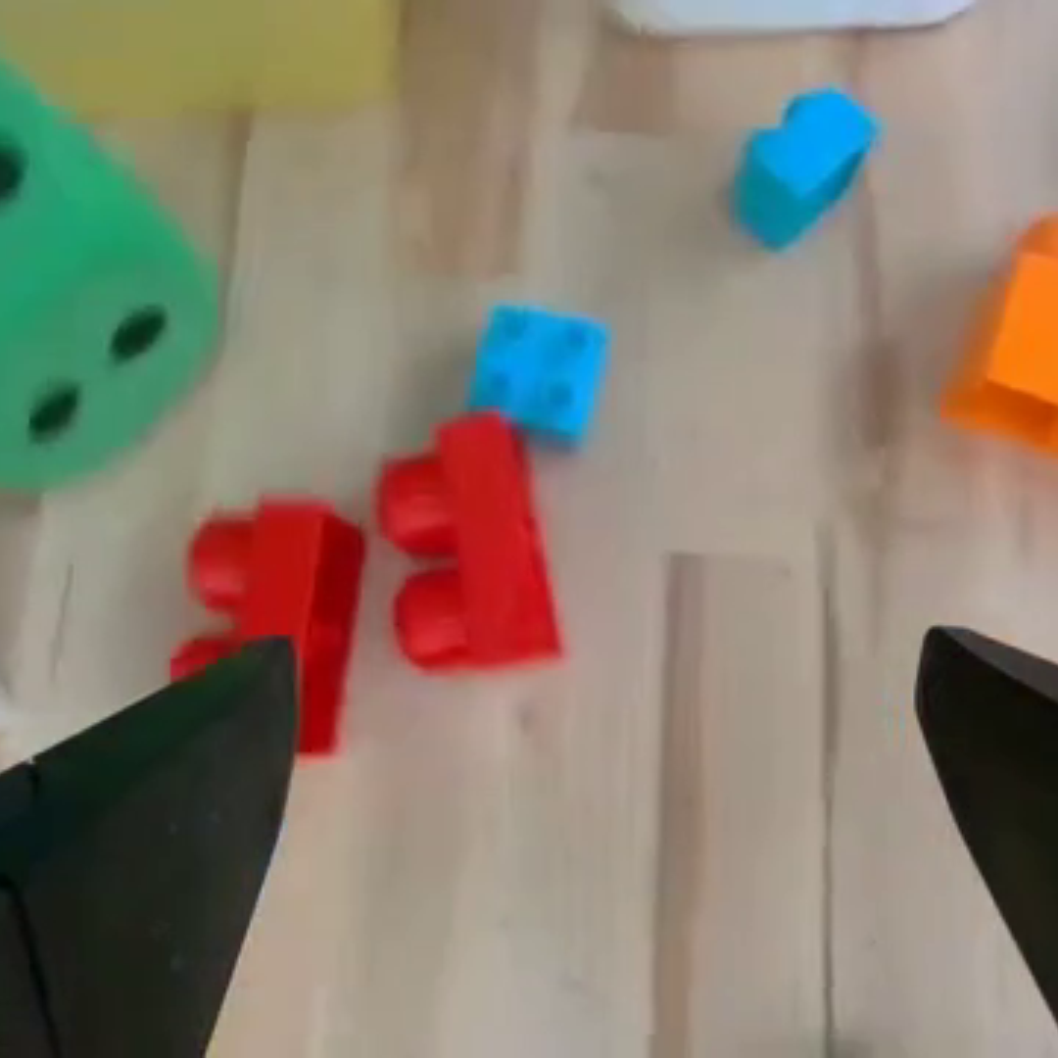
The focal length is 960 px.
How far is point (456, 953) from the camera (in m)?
0.245
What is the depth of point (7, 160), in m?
0.206
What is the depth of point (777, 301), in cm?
27.9
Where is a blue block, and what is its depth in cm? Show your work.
Position in the image: (542, 371)
Edge pixels: (475, 360), (597, 391)
Span in the image = √((597 - 475)² + (391 - 360)²) = 126 px
Physical span ≈ 3.4 cm
Depth = focal length · physical span / span in the image = 960 · 3.4 / 126 = 25.9 cm
